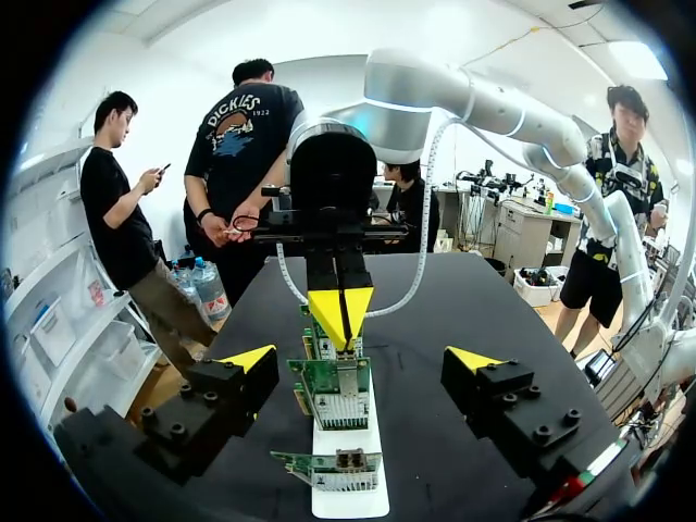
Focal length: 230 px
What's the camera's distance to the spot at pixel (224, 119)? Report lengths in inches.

about 22.2 in

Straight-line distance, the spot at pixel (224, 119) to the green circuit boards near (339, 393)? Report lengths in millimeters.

about 852 mm

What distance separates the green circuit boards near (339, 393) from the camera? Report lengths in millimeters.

about 179 mm

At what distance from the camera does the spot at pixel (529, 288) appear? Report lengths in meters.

about 1.445 m

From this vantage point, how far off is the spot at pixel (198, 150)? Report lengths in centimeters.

about 60.2 cm

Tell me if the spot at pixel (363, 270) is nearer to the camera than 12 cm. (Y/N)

N

